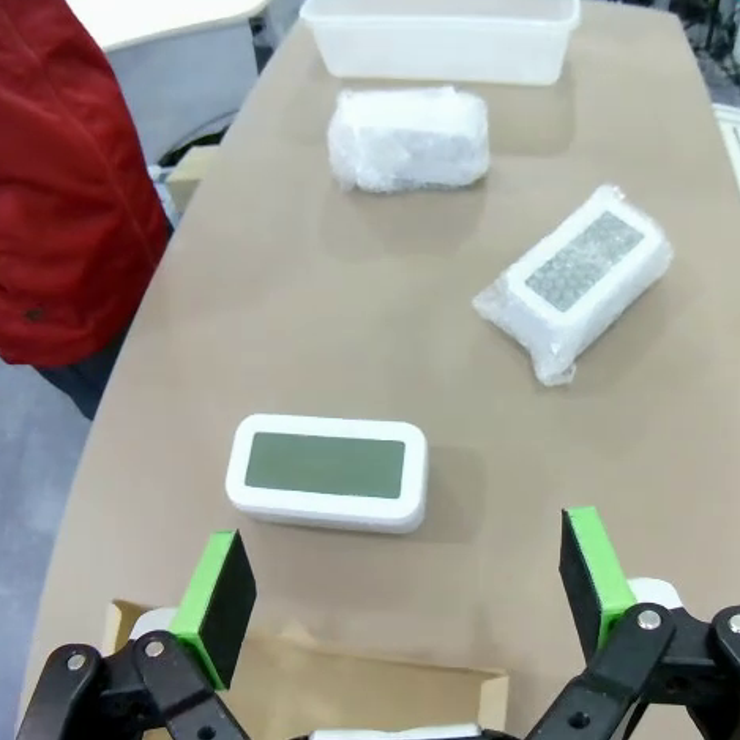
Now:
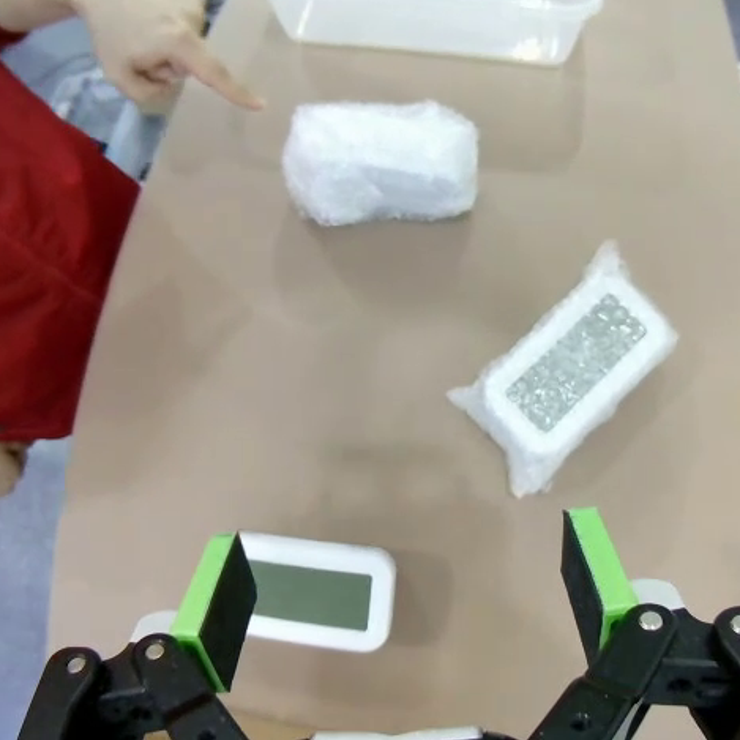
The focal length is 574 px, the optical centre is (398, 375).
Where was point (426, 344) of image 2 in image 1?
[452, 275]
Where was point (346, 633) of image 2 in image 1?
[378, 502]
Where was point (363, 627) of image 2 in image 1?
[396, 494]
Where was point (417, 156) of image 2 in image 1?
[439, 120]
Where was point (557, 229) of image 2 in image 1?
[560, 192]
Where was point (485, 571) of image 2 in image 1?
[518, 465]
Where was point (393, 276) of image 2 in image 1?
[421, 228]
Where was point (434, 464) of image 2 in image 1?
[463, 368]
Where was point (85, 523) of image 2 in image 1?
[114, 442]
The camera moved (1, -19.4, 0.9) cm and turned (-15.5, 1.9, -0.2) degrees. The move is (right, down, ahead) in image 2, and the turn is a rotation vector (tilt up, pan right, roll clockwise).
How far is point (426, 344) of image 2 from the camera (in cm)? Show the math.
In image 1: (452, 275)
Lens distortion: small
Without the rotation = (452, 275) rotated by (15.5, -1.9, 0.2) degrees = (437, 103)
Parallax in y = 103 - 344 = -241 px
Pixels from centre = 103 - 375 = -272 px
Depth = (focal length * move down - pixels from centre * move ahead) / parallax = (574 * (-19.4) - (-272) * 0.9) / (-241) = (-11135.6 - (-244.8)) / (-241) = -10890.8 / (-241) = 45.2 cm
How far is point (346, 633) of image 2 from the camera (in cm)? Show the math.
In image 1: (378, 502)
Lens distortion: too large to triangulate
Depth: about 36.4 cm
